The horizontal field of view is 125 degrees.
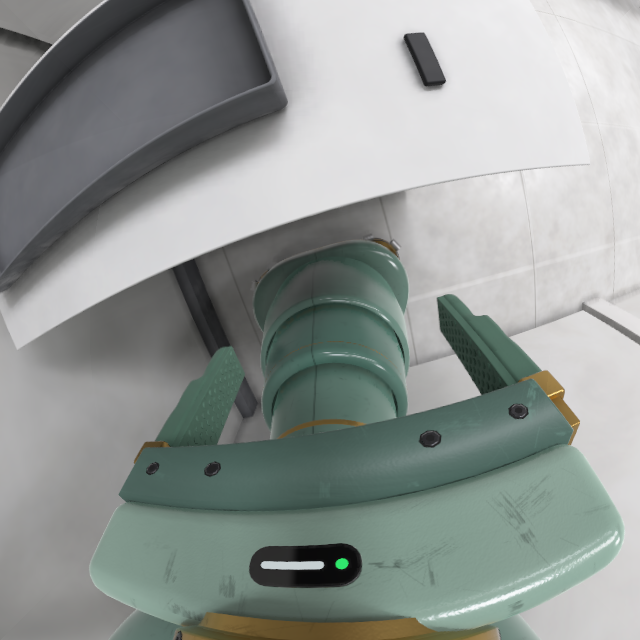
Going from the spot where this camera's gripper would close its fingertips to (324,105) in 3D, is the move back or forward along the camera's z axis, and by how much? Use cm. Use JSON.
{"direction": "forward", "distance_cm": 2.5}

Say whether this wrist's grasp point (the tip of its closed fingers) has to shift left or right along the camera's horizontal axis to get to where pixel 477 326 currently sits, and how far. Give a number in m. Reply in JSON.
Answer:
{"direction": "right", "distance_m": 0.054}

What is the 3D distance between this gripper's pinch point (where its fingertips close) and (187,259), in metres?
0.154

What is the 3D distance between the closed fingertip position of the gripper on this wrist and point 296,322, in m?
0.369

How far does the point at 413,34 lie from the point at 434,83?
0.156 feet

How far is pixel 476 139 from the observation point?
17.8cm

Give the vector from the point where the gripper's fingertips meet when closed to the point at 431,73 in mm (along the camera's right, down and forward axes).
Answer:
(76, -195, 2)

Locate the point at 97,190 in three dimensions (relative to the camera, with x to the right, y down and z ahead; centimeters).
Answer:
(-17.9, -10.4, 17.2)

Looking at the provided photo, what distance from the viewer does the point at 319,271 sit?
64.8cm

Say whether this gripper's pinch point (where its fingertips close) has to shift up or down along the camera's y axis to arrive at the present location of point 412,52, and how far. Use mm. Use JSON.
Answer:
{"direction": "up", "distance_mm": 214}

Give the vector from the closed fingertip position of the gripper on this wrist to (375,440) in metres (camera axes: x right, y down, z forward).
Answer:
(0.004, 0.016, -0.094)

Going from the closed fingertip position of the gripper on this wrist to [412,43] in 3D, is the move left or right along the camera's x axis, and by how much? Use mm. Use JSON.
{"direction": "right", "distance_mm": 63}

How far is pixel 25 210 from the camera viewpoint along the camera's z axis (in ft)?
0.670

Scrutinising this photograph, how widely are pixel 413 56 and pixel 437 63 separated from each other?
0.75 inches

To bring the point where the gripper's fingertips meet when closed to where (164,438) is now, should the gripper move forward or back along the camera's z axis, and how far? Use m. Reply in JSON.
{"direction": "back", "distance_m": 0.058}

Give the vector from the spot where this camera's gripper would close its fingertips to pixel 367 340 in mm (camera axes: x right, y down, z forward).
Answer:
(65, 22, 296)

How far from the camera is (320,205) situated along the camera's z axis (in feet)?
0.681

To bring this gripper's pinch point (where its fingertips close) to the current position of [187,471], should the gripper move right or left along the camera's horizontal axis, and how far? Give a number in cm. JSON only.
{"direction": "left", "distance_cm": 4.1}

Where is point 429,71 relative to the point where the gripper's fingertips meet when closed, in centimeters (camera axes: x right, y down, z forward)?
(7.5, -19.7, 0.2)

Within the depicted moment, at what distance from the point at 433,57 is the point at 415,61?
15mm
